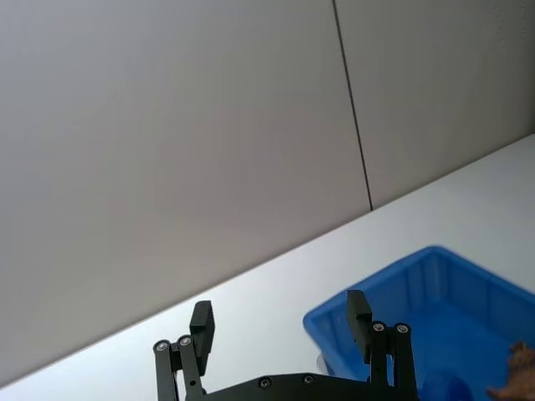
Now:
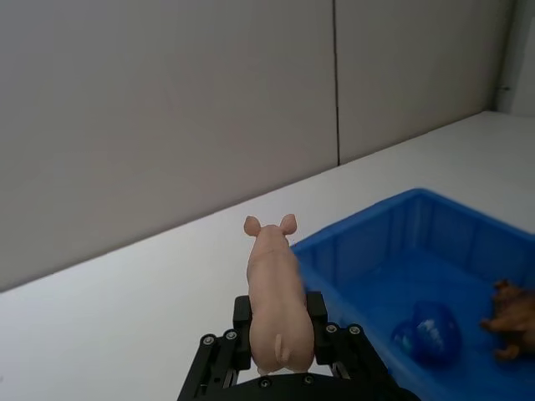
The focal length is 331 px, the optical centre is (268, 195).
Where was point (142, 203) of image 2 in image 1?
[192, 263]
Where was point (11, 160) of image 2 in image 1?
[90, 241]
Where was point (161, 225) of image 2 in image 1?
[210, 280]
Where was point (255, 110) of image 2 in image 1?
[284, 173]
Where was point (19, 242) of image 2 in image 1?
[98, 304]
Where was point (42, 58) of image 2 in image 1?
[108, 161]
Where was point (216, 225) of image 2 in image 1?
[255, 279]
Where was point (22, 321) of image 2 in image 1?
[102, 372]
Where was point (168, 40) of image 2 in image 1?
[202, 129]
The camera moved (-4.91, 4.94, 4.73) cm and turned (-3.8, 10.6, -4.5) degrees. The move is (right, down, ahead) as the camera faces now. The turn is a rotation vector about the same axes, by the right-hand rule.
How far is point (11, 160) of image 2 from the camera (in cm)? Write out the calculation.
Same point in image 1: (90, 241)
Lens distortion: small
With the camera's turn undone = (90, 241) rotated by (3.8, -10.6, 4.5) degrees = (0, 205)
Disparity in y = 205 - 160 = 45 px
Pixels from centre = 205 - 195 = 10 px
Depth = (focal length * move down - pixels from centre * move ahead) / disparity = (331 * 4.94 - 10 * 4.73) / 45 = (1635.14 - 47.3) / 45 = 1587.84 / 45 = 35.3 cm
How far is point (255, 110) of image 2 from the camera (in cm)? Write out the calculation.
Same point in image 1: (284, 173)
Lens distortion: small
With the camera's turn undone = (284, 173) rotated by (3.8, -10.6, 4.5) degrees = (225, 149)
Disparity in y = 149 - 110 = 39 px
Pixels from centre = 149 - 195 = -46 px
Depth = (focal length * move down - pixels from centre * move ahead) / disparity = (331 * 4.94 - (-46) * 4.73) / 39 = (1635.14 - (-217.58)) / 39 = 1852.72 / 39 = 47.5 cm
